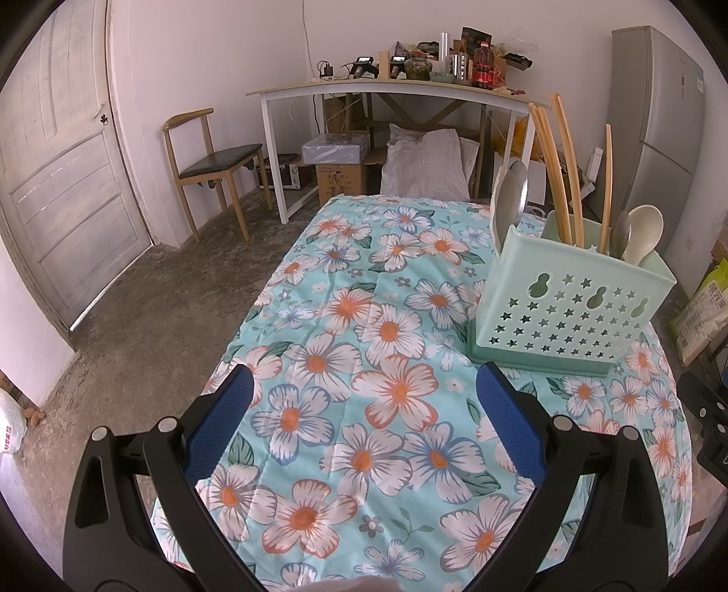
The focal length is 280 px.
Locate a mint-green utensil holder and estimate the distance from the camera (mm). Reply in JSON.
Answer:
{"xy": [573, 310], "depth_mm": 184}

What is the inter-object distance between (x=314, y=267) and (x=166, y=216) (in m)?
1.397

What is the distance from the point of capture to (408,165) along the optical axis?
53.56 inches

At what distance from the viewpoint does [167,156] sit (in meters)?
1.087

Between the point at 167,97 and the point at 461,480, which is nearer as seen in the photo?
the point at 461,480

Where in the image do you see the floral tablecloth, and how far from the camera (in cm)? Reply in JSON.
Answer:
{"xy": [364, 410], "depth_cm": 21.3}

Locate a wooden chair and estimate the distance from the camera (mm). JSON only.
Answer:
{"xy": [214, 160], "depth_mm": 1190}

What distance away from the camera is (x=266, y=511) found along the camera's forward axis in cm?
14.7

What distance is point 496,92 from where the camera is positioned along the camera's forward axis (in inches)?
26.38

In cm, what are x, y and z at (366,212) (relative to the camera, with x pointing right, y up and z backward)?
(0.1, 12.5, -44.4)

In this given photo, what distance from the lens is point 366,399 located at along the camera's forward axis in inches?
8.67

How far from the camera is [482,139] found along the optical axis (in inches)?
54.46

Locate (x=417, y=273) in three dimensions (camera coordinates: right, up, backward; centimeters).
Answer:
(5.9, 1.9, -31.9)

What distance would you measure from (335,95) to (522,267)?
6.363 ft

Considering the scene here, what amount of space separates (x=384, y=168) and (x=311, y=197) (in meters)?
0.545

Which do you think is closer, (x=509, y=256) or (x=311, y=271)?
(x=509, y=256)

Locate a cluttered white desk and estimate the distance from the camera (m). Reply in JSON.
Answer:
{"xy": [387, 89], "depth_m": 0.831}

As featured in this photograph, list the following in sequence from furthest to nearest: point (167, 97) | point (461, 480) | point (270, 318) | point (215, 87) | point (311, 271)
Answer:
point (215, 87), point (167, 97), point (311, 271), point (270, 318), point (461, 480)

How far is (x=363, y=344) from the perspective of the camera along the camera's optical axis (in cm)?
25.0

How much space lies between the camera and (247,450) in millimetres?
182

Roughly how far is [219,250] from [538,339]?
1.407 meters

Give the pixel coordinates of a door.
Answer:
(59,182)
